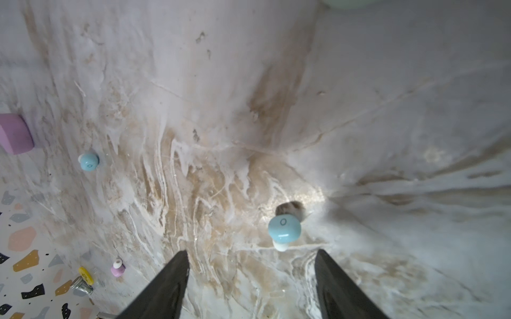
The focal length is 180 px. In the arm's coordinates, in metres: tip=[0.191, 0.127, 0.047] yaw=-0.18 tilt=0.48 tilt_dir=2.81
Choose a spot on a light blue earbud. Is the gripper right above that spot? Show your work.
Light blue earbud: at (284, 227)
Spot straight below the gripper: (269, 229)
Gap right in the picture ≈ 0.009 m
Gap up in the picture ≈ 0.006 m
Picture right, in the arm's axes = (cos(yaw), sin(yaw)) = (cos(-0.18), sin(-0.18)) = (0.984, -0.179)
Picture up, in the arm's axes = (-sin(yaw), cos(yaw)) = (0.179, 0.984)
Move = gap right * picture right + gap up * picture up = 0.009 * (0.984, -0.179) + 0.006 * (0.179, 0.984) = (0.010, 0.004) m
New position = tip + move = (0.191, 0.127) + (0.010, 0.004) = (0.201, 0.131) m
Distance to move = sqrt(0.010^2 + 0.004^2) = 0.011 m
Lined up (within 0.02 m)? 0.011 < 0.02, so yes
